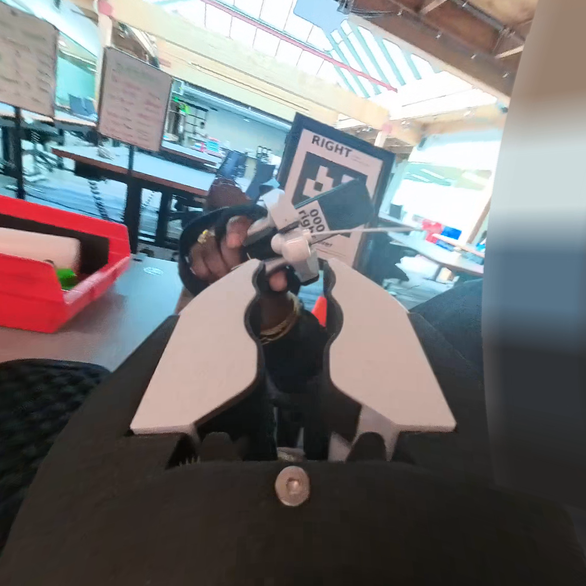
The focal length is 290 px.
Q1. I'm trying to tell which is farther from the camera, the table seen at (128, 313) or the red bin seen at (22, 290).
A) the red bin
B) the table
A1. B

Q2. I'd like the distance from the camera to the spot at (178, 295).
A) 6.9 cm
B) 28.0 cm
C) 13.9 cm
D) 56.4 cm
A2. D

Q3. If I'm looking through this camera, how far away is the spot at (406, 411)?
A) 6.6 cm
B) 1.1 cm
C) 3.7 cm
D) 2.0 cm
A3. A

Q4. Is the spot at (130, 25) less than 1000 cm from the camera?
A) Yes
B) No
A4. A

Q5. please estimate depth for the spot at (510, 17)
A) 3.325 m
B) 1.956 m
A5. A

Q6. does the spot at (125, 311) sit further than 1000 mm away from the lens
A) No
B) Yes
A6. A

